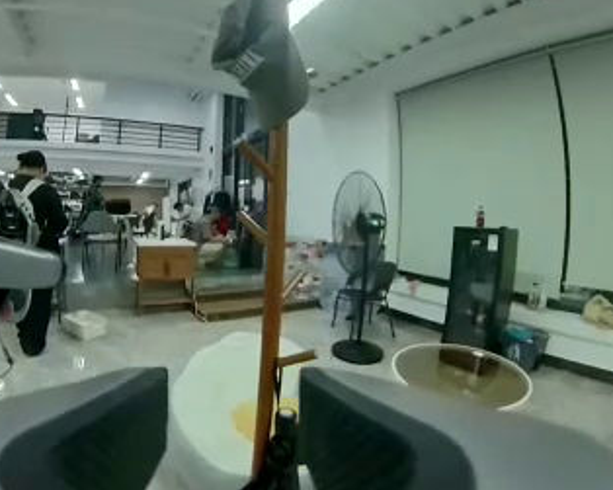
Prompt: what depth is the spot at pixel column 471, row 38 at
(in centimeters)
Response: 232.1 cm.

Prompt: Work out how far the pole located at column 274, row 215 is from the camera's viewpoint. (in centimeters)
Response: 47.6 cm.

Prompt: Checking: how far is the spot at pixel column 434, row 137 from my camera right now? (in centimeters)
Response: 308.1 cm.

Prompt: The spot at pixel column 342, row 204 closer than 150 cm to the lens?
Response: No.

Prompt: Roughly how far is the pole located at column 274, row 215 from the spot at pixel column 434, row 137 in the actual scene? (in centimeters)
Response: 318.6 cm.

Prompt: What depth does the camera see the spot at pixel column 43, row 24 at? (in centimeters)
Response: 153.5 cm.

